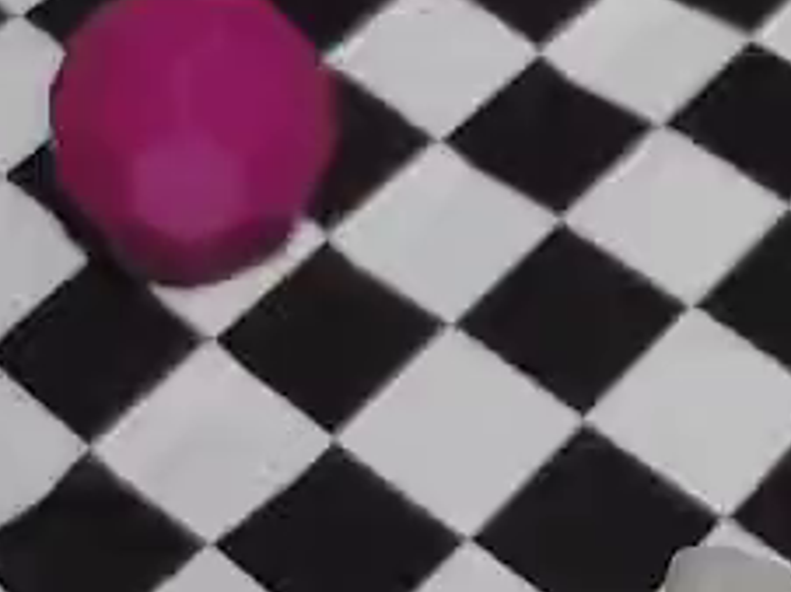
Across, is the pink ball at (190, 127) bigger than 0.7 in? Yes.
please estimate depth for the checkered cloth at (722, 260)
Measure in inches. 9.1 in.
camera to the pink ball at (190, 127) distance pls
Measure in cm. 20.7 cm.
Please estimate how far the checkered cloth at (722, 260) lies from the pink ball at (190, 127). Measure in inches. 2.6 in.
